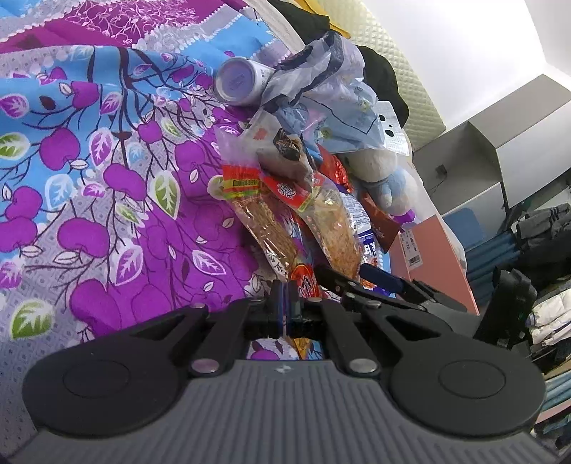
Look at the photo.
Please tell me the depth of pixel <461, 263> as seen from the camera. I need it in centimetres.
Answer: approx. 112.0 centimetres
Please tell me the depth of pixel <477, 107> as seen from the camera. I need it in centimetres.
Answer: approx. 173.8 centimetres
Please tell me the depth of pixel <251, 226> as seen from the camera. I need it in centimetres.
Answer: approx. 18.0 centimetres
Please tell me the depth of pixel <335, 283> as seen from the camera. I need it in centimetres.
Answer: approx. 22.3 centimetres
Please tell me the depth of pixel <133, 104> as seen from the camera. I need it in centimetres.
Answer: approx. 13.3 centimetres
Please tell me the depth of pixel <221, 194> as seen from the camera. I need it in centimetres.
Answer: approx. 18.4 centimetres
